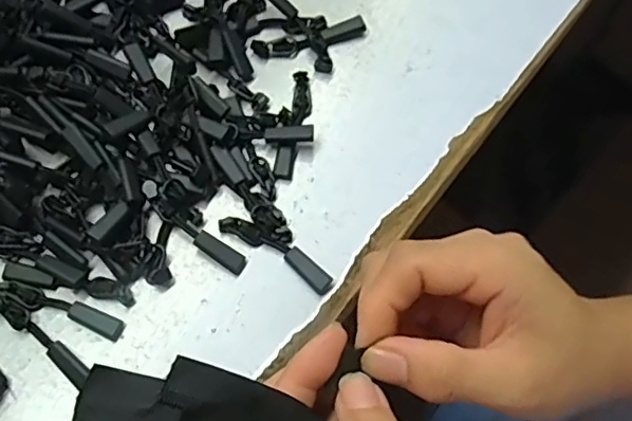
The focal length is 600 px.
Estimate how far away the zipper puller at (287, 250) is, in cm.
27.4
